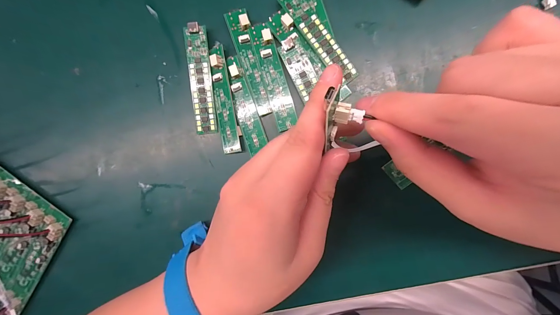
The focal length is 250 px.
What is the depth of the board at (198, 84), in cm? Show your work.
Opposite edges: (193, 22), (207, 133)
Physical size ≈ 8.9 cm
Size in the image = √((207 - 193)² + (133 - 22)²) = 112 px
Distance from the camera = focal length × physical size / size in the image = 250 × 8.9 / 112 = 19.9 cm
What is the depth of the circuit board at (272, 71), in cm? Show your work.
Opposite edges: (257, 24), (289, 128)
Physical size ≈ 8.3 cm
Size in the image = √((289 - 257)² + (128 - 24)²) = 109 px
Distance from the camera = focal length × physical size / size in the image = 250 × 8.3 / 109 = 19.0 cm
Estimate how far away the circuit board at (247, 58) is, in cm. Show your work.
Opposite edges: (233, 10), (268, 113)
Physical size ≈ 8.4 cm
Size in the image = √((268 - 233)² + (113 - 10)²) = 109 px
Distance from the camera = focal length × physical size / size in the image = 250 × 8.4 / 109 = 19.3 cm
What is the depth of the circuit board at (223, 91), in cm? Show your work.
Opposite edges: (215, 42), (235, 153)
Physical size ≈ 8.8 cm
Size in the image = √((235 - 215)² + (153 - 42)²) = 113 px
Distance from the camera = focal length × physical size / size in the image = 250 × 8.8 / 113 = 19.5 cm
